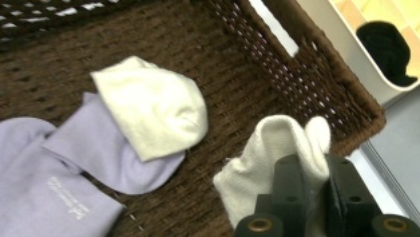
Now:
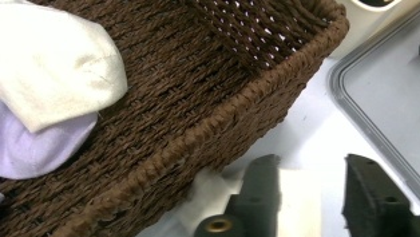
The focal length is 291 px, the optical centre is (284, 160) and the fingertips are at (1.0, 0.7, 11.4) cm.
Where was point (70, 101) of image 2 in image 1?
[172, 141]
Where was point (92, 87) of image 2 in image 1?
[186, 131]
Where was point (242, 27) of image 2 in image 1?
[300, 94]
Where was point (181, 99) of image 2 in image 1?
[244, 140]
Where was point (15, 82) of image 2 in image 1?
[138, 126]
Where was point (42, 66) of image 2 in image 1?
[156, 115]
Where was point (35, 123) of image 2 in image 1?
[147, 156]
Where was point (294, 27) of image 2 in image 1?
[345, 110]
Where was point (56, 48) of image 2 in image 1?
[166, 101]
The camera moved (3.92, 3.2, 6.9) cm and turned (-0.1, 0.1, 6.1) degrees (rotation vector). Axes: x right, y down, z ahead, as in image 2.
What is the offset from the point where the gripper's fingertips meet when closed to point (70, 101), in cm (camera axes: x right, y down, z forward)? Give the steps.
Match in image 1: (172, 141)
Lens distortion: small
Corrected for the turn = (172, 141) rotated by (0.1, -0.1, -6.1) degrees = (170, 153)
Parallax in x = 170 − 70 = 100 px
Pixels from centre = 170 − 284 = -114 px
Depth = (focal length × move right − pixels from centre × move ahead) ÷ parallax = (291 × 3.92 − (-114) × 6.9) ÷ 100 = (1140.72 − (-786.6)) ÷ 100 = 1927.32 ÷ 100 = 19.3 cm
Right of the camera ≈ -14.4 cm
Down from the camera ≈ -4.0 cm
From the fingertips = (right, down, depth) − fingertips = (-14.4, -4.0, 19.3) − (1.0, 0.7, 11.4) = (-15.4, -4.7, 7.9) cm
Would closing now pinch that exact spot? no
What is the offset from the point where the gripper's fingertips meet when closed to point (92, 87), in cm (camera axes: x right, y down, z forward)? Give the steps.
Match in image 1: (186, 131)
Lens distortion: small
Corrected for the turn = (186, 131) rotated by (0.1, -0.1, -6.1) degrees = (183, 141)
Parallax in x = 183 − 92 = 91 px
Pixels from centre = 183 − 284 = -101 px
Depth = (focal length × move right − pixels from centre × move ahead) ÷ parallax = (291 × 3.92 − (-101) × 6.9) ÷ 91 = (1140.72 − (-696.9)) ÷ 91 = 1837.62 ÷ 91 = 20.2 cm
Right of the camera = (x − centre x) × depth ÷ focal length = (92 − 284) × 20.2 ÷ 291 = -13.3 cm
Down from the camera = (y − centre y) × depth ÷ focal length = (87 − 160) × 20.2 ÷ 291 = -5.1 cm
From the fingertips = (right, down, depth) − fingertips = (-13.3, -5.1, 20.2) − (1.0, 0.7, 11.4) = (-14.3, -5.8, 8.8) cm
Would closing now pinch that exact spot? no
